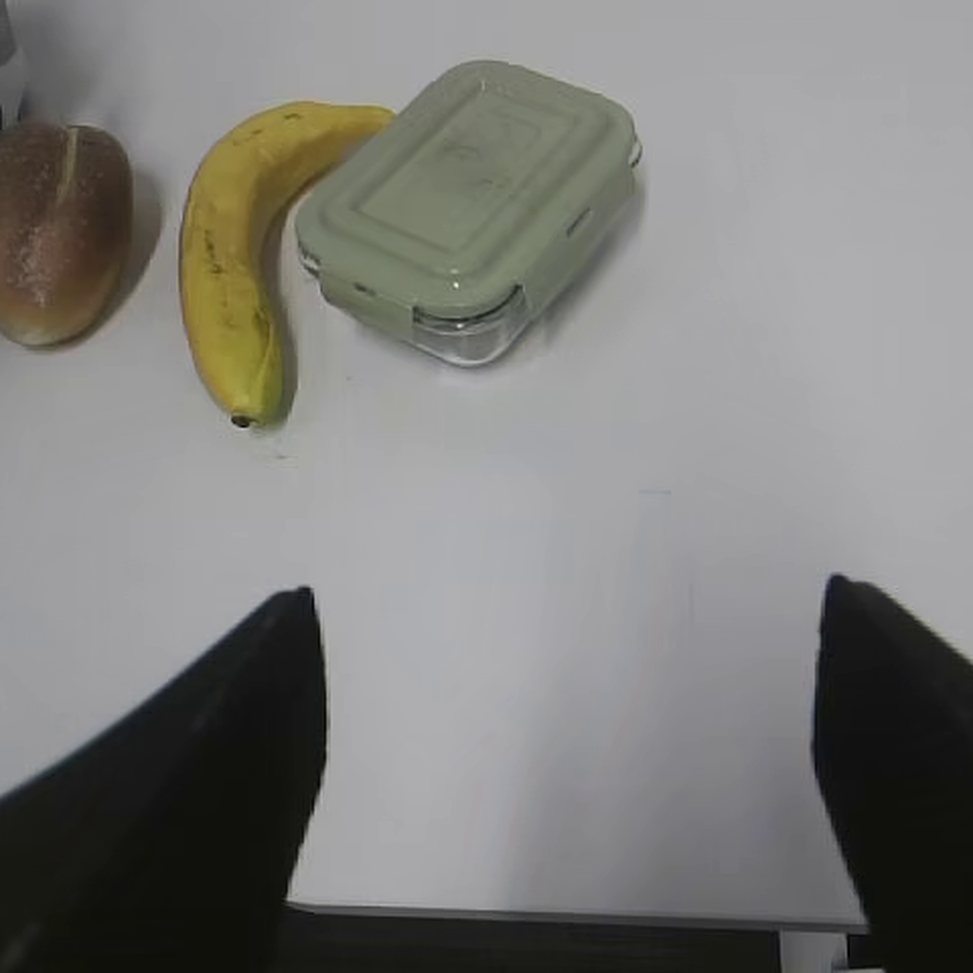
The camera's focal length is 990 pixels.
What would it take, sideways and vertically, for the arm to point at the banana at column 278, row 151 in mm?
Left: 128 mm, up: 7 mm.
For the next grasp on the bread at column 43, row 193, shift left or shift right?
Left.
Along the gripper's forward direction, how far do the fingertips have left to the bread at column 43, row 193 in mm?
Approximately 328 mm.
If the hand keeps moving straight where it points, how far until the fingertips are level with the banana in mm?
Approximately 386 mm.
